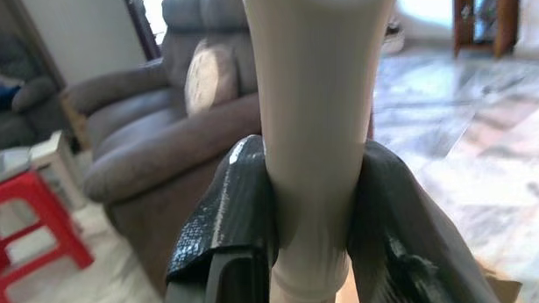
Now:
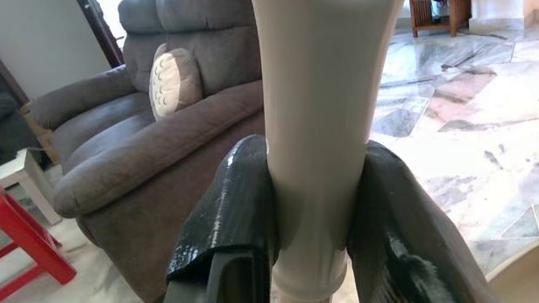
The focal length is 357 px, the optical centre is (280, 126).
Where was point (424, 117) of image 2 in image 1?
[462, 140]
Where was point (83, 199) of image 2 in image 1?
[113, 187]
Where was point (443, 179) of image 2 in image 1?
[480, 208]
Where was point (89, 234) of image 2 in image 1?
[113, 222]
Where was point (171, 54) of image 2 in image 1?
[211, 51]
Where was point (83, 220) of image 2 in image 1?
[110, 208]
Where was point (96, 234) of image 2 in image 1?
[121, 222]
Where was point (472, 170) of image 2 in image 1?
[514, 202]
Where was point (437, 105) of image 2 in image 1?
[477, 130]
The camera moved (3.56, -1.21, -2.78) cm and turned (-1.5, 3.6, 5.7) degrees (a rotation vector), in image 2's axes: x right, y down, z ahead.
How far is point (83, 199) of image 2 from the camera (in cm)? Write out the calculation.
Same point in image 1: (113, 187)
Lens distortion: small
Corrected for the turn = (113, 187) rotated by (1.5, -3.6, -5.7) degrees = (92, 197)
Shift in x = 92 - 83 = 9 px, too small to triangulate
Depth by eye ≈ 82.1 cm
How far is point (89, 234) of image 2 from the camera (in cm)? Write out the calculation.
Same point in image 1: (113, 222)
Lens distortion: small
Corrected for the turn = (113, 222) rotated by (1.5, -3.6, -5.7) degrees = (97, 232)
Shift in x = 97 - 89 = 8 px, too small to triangulate
Depth by eye ≈ 86.7 cm
